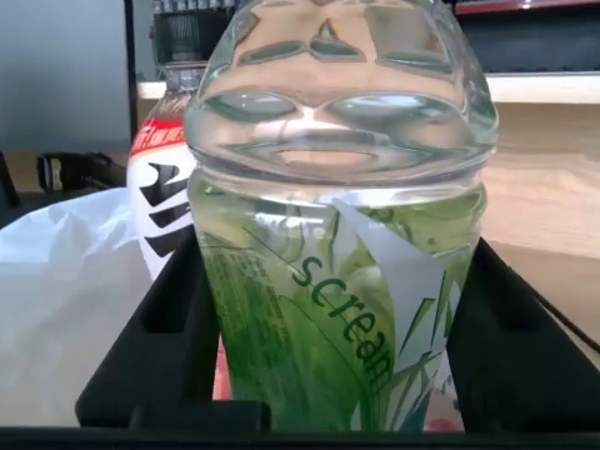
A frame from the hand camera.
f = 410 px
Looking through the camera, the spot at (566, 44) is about 155 cm away.
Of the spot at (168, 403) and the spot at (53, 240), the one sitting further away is the spot at (53, 240).
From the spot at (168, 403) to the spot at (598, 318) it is 37 cm.
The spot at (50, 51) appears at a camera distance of 45 cm.
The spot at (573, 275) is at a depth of 38 cm.
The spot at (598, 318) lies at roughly 32 cm from the camera.
